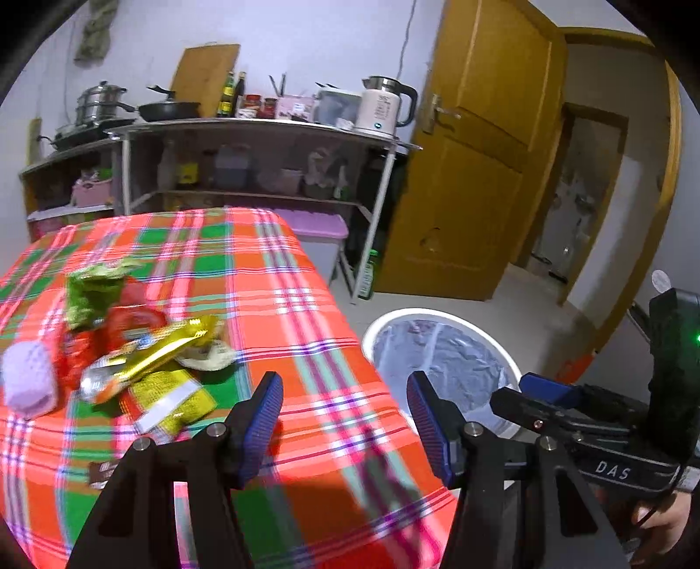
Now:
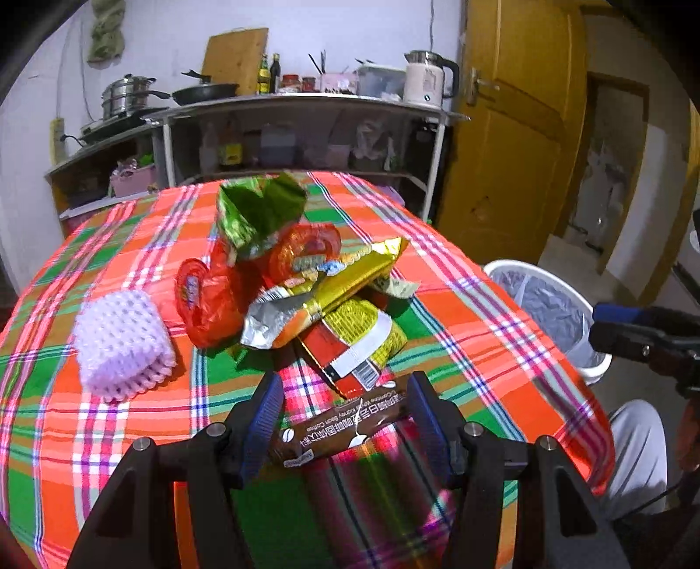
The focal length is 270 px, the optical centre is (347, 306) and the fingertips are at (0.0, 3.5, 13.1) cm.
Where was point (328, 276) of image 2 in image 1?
[139, 350]
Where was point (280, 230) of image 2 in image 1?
[107, 310]
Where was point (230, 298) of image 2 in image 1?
[88, 357]
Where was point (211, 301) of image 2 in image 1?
[74, 358]
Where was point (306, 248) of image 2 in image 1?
[129, 324]
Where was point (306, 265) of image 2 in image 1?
[136, 335]
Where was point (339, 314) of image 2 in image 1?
[143, 384]
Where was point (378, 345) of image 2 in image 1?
[165, 415]
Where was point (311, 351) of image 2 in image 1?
[126, 409]
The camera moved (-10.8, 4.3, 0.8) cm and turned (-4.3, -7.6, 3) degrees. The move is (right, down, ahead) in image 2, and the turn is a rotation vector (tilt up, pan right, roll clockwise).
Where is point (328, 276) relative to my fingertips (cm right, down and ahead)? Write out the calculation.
Match in image 1: (139, 350)
Lens distortion: too large to triangulate
Depth by eye ~ 15.1 cm
Right of the camera = (x - centre x) * depth / focal length = (328 - 347) * 15.1 / 270 = -1.1 cm
Down from the camera = (y - centre y) * depth / focal length = (276 - 306) * 15.1 / 270 = -1.7 cm
Offset = (right, down, depth) - fingertips = (-1.1, -1.7, 15.1) - (0.0, 3.5, 13.1) = (-1.1, -5.2, 2.0) cm
Would the fingertips close on that exact spot? no
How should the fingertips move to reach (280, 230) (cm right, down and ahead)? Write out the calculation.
Match in image 1: (107, 310)
Lens distortion: too large to triangulate
Depth by eye ~ 14.4 cm
Right of the camera ~ -3.7 cm
Down from the camera ~ -4.3 cm
Offset = (right, down, depth) - fingertips = (-3.7, -4.3, 14.4) - (0.0, 3.5, 13.1) = (-3.7, -7.8, 1.3) cm
Would the fingertips close on that exact spot? no
